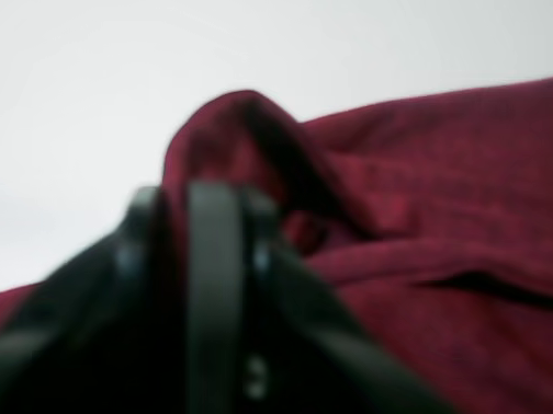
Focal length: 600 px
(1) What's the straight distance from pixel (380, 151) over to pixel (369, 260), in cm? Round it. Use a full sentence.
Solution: In the real scene, pixel (380, 151) and pixel (369, 260) are separated by 3 centimeters, point to point.
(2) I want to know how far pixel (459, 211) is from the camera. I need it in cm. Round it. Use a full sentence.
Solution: Pixel (459, 211) appears at a camera distance of 16 centimeters.
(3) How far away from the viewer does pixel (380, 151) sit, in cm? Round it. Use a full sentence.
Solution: The photo places pixel (380, 151) at a depth of 17 centimeters.
